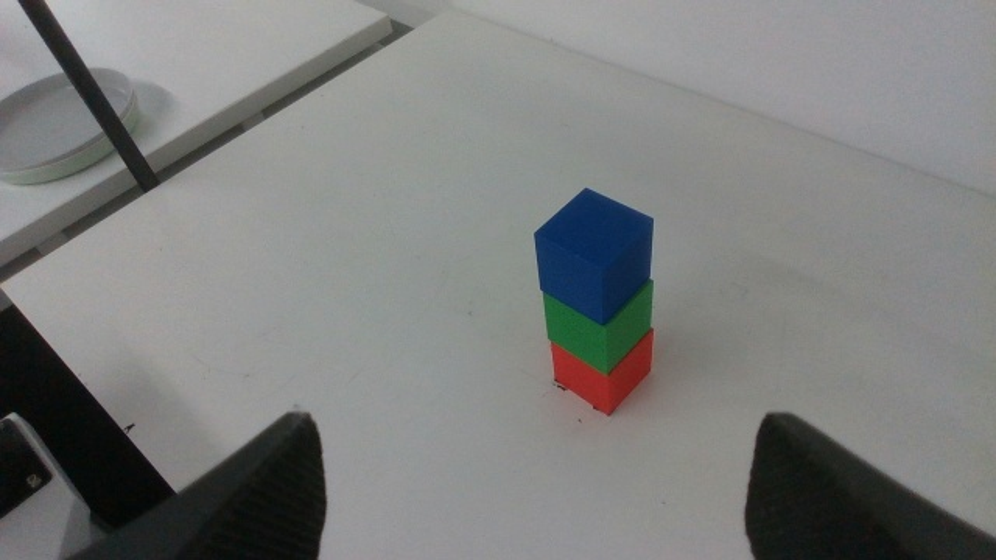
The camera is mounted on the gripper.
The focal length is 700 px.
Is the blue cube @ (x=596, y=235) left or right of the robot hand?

From what I can see, right.

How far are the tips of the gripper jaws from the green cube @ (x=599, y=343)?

Roughly 31.7 cm.

